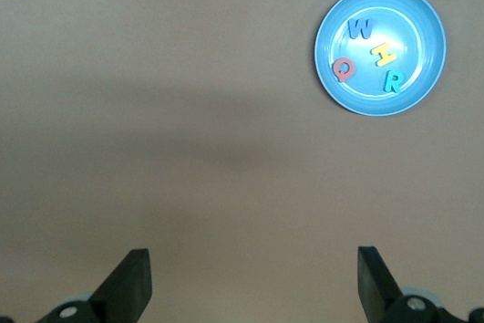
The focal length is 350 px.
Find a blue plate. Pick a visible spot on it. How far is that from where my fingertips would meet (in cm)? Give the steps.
Where the fingertips would meet: pixel (254, 252), depth: about 16.4 cm
Blue plate: pixel (380, 46), depth: about 55.1 cm
Forward = object depth - fingertip depth = 55.1 - 16.4 = 38.7 cm
Right of the fingertips: about 17.1 cm
Down from the fingertips: about -18.0 cm
Total distance = sqrt(forward^2 + right^2 + down^2) = sqrt(38.7^2 + 17.1^2 + (-18.0)^2) = 46.0 cm
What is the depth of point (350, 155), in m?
0.591
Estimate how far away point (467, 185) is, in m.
0.590
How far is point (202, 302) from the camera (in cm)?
65.6
